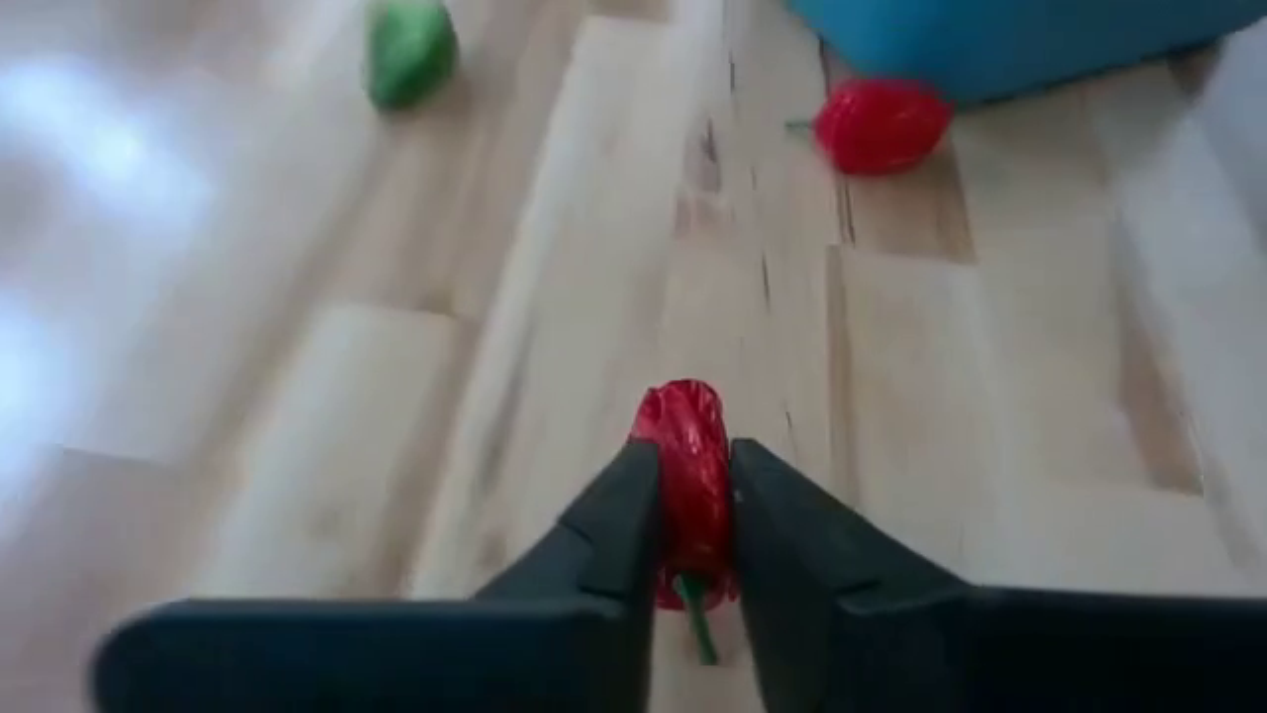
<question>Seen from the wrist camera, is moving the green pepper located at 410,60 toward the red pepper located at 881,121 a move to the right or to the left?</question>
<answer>right</answer>
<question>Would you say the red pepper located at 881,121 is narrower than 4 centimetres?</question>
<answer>yes</answer>
